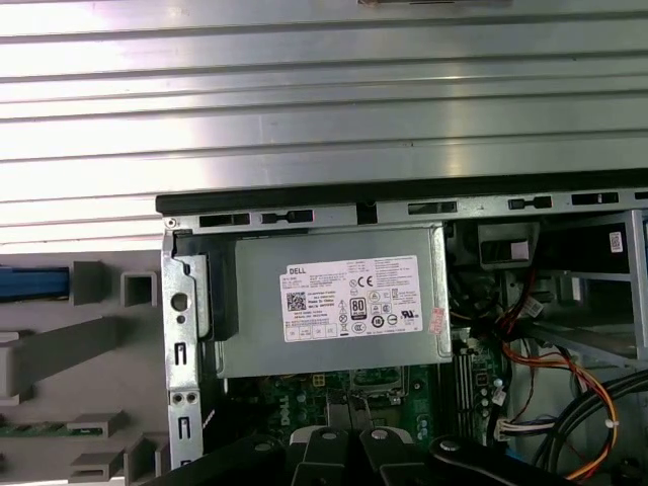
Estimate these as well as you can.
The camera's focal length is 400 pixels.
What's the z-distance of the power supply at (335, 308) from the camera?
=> ~22.2 centimeters
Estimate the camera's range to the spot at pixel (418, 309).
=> ~22.3 centimeters
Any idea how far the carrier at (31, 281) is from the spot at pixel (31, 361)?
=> ~7.0 centimeters
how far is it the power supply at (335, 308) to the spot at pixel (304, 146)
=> ~20.9 centimeters
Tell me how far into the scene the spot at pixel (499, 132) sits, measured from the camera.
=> ~39.0 centimeters
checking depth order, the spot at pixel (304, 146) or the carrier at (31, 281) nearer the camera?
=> The carrier at (31, 281)
